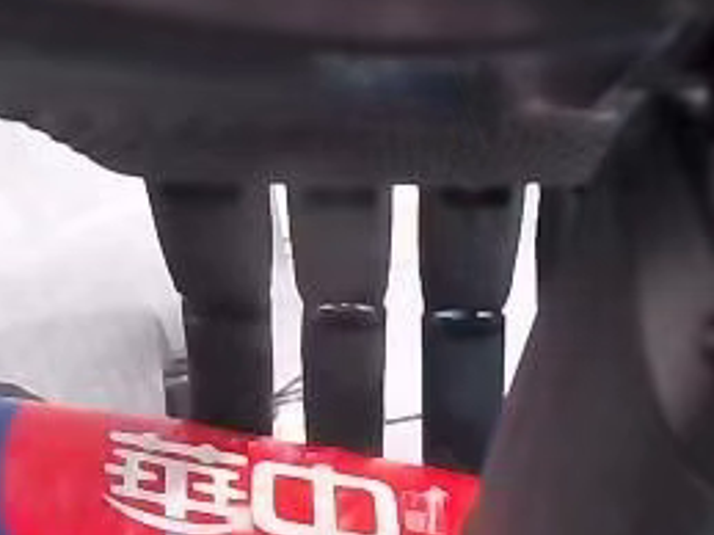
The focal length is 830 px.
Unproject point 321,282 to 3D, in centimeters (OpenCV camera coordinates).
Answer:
(-0.6, 0.3, 13.9)

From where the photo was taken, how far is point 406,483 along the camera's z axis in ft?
0.369

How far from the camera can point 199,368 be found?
0.139 metres

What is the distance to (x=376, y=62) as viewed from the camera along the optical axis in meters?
0.054

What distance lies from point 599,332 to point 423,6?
23 mm

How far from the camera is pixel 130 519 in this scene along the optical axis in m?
0.110

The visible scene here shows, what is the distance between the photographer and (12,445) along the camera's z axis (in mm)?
121

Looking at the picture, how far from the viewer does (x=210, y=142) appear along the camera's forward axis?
0.073m

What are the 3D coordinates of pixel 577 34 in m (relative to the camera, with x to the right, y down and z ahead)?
(0.013, -0.014, 0.050)

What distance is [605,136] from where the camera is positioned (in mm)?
64

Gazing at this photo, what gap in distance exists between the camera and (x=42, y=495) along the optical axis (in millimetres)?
115

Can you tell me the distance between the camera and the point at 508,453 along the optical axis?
65 millimetres

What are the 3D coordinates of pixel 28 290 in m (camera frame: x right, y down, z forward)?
(-0.208, 0.018, 0.559)

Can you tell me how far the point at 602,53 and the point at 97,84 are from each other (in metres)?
0.033
